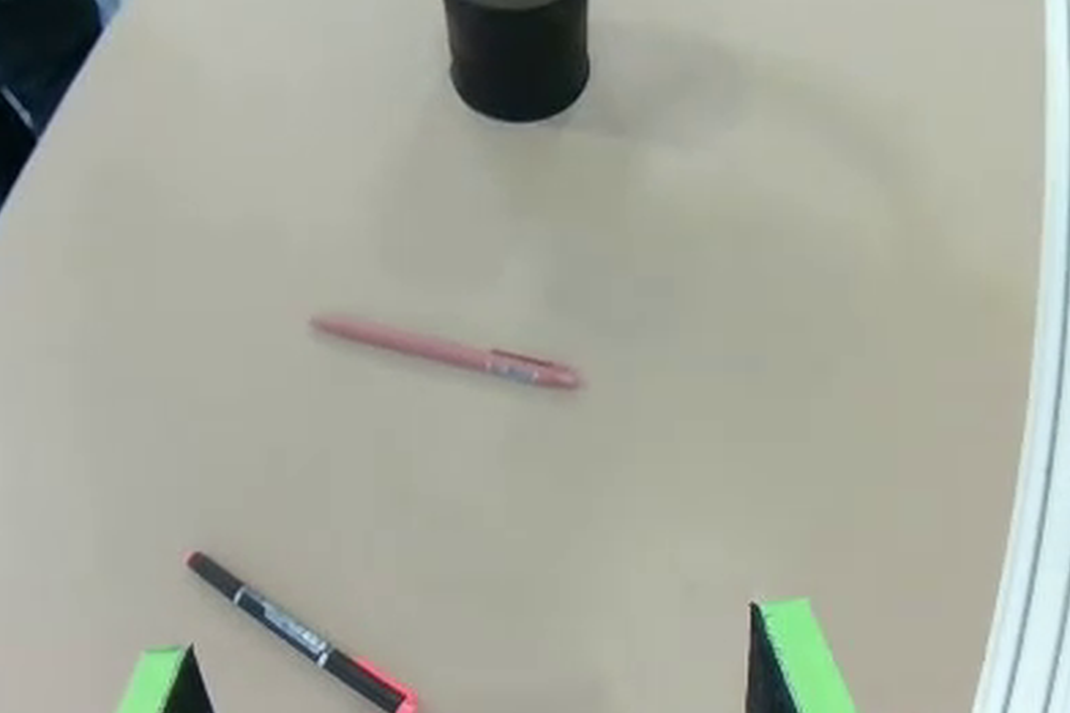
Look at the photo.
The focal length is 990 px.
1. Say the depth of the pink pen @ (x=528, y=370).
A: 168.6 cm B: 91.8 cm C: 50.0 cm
C
